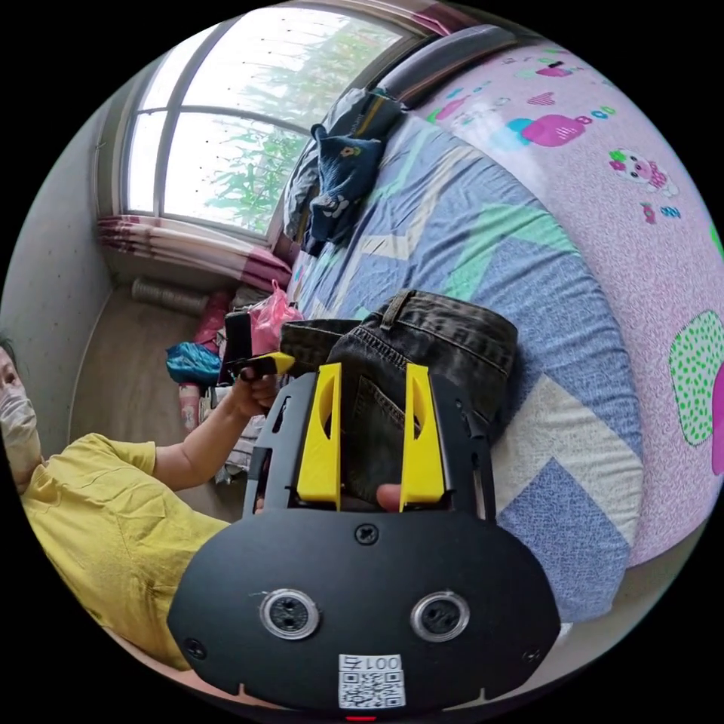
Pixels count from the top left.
Of the two, the spot at 304,245 and the spot at 431,212, the one nearest the camera is the spot at 431,212.
Of the two, the spot at 305,470 and the spot at 547,357, the one nearest the camera is the spot at 305,470.
Of the two, the spot at 311,492 and the spot at 441,415, the one nearest the camera is the spot at 311,492.
The z-distance from the camera to the spot at 313,458 is 7.0 centimetres.
Between the spot at 304,245 and the spot at 313,458, the distance is 108.8 centimetres.
